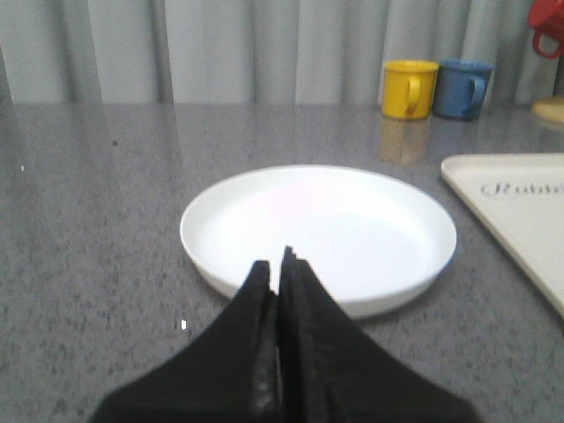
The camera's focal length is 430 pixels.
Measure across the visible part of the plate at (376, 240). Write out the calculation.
Real span ≈ 17.5 cm
Edges: (183, 214), (448, 259)
Span in the image = √((448 - 183)² + (259 - 214)²) = 269 px
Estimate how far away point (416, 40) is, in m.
0.666
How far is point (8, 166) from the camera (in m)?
0.451
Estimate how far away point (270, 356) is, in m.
0.081
